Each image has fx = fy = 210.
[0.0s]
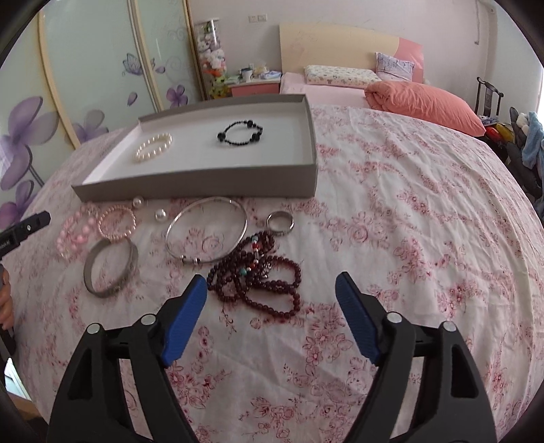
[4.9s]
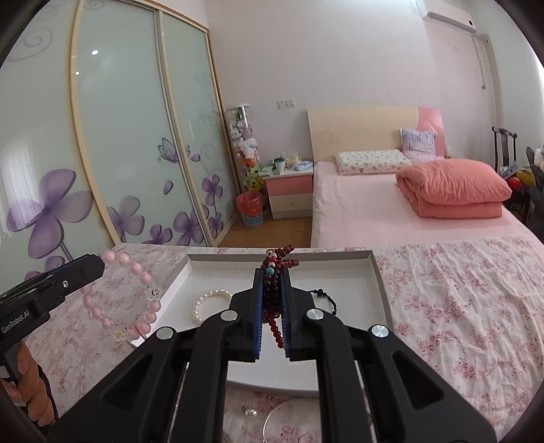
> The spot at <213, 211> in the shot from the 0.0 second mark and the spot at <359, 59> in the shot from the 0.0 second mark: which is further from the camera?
the spot at <359, 59> in the shot from the 0.0 second mark
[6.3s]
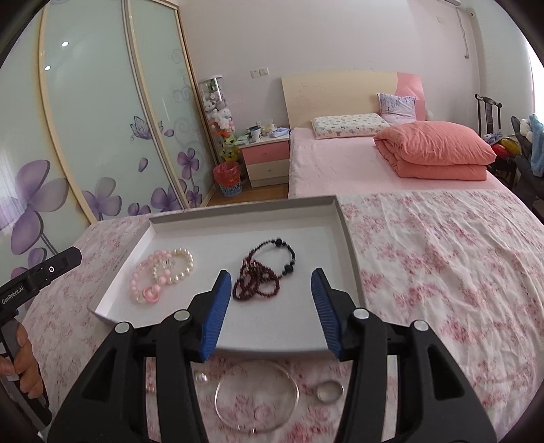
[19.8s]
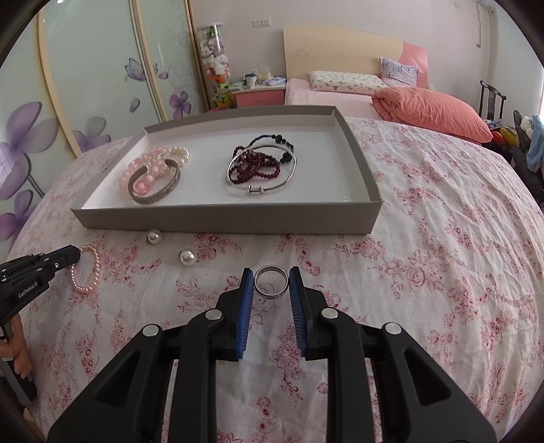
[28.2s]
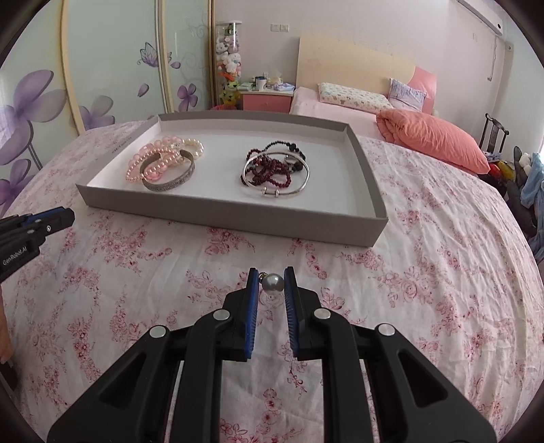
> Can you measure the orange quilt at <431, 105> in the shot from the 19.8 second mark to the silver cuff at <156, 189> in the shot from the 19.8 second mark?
roughly 119.9 cm
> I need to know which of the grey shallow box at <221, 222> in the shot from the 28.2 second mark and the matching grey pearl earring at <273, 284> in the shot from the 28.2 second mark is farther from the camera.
the grey shallow box
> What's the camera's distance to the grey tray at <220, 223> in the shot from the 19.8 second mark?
roughly 15.5 cm
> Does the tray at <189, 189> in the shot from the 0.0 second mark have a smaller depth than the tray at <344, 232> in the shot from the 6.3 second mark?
yes
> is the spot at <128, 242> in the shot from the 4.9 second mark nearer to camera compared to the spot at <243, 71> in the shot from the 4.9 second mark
yes
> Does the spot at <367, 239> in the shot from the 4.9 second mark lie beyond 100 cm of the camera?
no
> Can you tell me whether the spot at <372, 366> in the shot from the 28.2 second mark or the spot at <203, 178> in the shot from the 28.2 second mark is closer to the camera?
the spot at <372, 366> in the shot from the 28.2 second mark
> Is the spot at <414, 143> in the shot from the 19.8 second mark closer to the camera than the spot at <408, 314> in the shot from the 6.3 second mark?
no
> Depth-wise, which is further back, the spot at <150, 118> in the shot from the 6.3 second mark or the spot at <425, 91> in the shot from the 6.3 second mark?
the spot at <425, 91> in the shot from the 6.3 second mark
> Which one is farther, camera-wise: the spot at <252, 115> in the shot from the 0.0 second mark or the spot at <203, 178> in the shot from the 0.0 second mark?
the spot at <252, 115> in the shot from the 0.0 second mark
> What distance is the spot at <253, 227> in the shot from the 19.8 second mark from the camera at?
roughly 15.5 cm
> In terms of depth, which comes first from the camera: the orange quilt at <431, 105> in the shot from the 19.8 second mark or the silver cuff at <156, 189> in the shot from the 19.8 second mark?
the silver cuff
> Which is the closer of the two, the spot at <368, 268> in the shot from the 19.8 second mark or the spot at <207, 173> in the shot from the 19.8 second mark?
the spot at <368, 268> in the shot from the 19.8 second mark
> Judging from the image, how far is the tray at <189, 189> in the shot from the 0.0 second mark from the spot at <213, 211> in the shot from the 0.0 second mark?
roughly 3.2 cm
